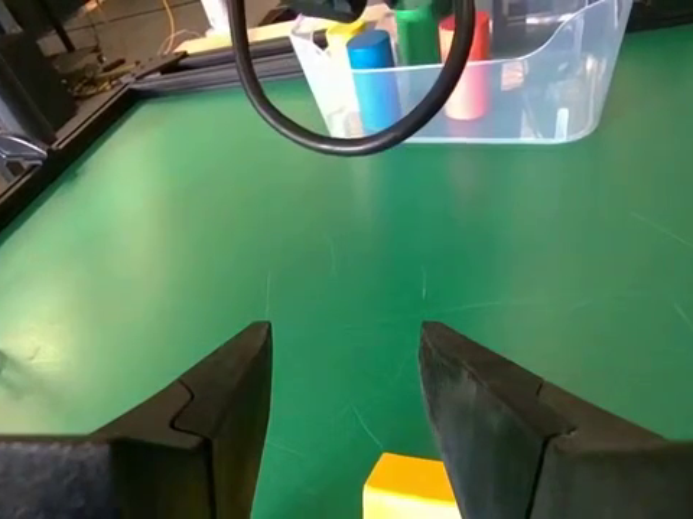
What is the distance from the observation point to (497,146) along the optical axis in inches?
11.89

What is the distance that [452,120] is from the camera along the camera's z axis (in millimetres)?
299

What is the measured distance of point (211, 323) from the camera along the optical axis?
0.805 feet

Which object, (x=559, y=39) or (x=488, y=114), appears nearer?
(x=559, y=39)

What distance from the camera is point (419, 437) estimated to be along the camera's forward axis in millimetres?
179

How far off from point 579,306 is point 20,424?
0.272 metres

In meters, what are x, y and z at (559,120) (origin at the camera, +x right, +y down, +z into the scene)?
(0.122, -0.080, 0.280)

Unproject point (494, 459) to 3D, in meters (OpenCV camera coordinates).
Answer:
(0.023, 0.032, 0.076)

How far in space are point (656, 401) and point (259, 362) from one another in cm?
15.5

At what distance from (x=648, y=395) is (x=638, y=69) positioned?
251 mm

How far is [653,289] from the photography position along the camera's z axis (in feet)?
0.674

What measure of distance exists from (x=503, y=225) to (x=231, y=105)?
30.5cm

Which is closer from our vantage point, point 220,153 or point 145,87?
point 220,153

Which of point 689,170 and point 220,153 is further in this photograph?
point 220,153

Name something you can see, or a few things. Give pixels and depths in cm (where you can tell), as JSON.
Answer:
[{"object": "yellow wedge block", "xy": [412, 483], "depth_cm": 15.1}, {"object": "black cable", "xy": [344, 146]}]

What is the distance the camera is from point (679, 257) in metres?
0.214

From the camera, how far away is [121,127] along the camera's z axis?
476mm

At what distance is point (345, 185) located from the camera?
12.15 inches
